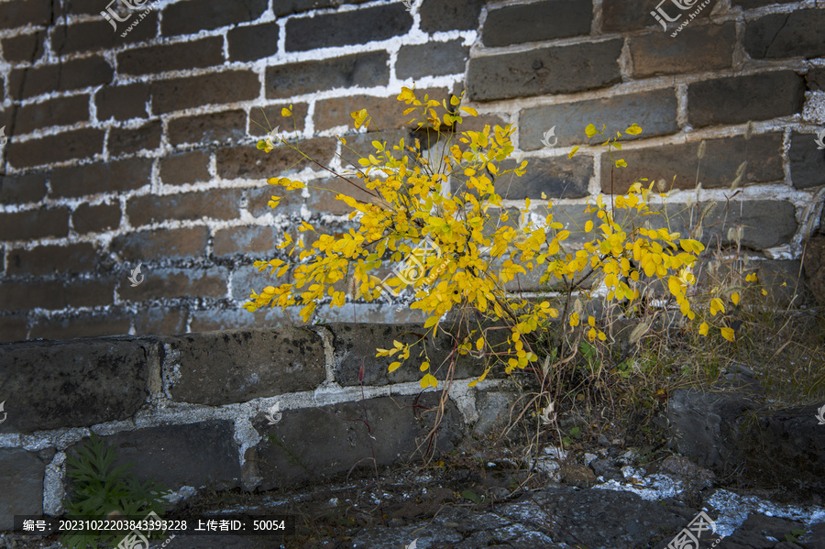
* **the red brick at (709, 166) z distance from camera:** 1.31m.
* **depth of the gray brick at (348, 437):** 1.07m.
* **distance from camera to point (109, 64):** 1.70m.
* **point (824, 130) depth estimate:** 1.25m.
